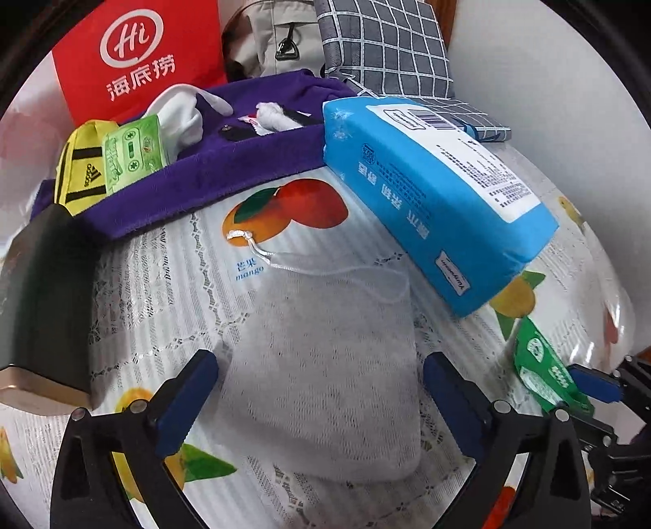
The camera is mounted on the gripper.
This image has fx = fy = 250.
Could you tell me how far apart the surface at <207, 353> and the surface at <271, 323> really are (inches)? 1.4 inches
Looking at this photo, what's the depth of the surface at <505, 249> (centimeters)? 8.2 centimeters
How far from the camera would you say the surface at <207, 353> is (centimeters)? 10.0 centimeters
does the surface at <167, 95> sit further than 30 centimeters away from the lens No
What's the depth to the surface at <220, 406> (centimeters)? 9.9 centimeters
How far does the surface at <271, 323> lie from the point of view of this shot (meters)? 0.122 meters
